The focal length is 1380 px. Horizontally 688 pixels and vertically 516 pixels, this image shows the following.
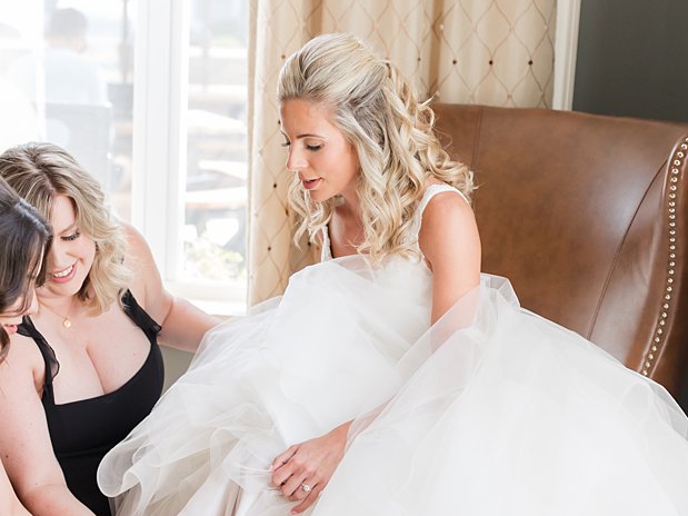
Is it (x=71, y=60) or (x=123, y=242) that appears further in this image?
(x=71, y=60)

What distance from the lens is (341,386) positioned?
228 centimetres

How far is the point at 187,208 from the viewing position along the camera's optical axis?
11.9ft

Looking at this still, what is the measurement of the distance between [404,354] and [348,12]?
1009mm

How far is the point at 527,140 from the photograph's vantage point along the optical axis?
279 cm

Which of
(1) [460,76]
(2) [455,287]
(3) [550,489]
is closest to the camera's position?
(3) [550,489]

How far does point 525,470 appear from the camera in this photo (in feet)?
6.53

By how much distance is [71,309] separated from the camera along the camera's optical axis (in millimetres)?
2466

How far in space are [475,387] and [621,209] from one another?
682mm

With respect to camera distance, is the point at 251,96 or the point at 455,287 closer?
the point at 455,287

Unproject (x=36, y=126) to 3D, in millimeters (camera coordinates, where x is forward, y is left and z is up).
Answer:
(3604, 806, 345)

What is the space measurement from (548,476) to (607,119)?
0.99 metres

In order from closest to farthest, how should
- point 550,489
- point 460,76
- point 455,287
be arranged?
point 550,489 → point 455,287 → point 460,76

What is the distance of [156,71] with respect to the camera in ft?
11.6

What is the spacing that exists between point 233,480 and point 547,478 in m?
0.49

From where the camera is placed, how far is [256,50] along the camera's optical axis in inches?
123

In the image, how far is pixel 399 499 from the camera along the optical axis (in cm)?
197

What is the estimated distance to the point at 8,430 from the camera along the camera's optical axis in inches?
87.7

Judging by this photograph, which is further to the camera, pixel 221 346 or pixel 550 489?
pixel 221 346

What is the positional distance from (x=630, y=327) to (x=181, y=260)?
56.5 inches

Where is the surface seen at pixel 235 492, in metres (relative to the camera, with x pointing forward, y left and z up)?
(2.14, 0.17, -0.37)

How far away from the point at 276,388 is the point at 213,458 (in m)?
0.15

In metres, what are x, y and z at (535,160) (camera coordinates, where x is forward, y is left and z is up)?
(2.76, -0.37, 0.19)
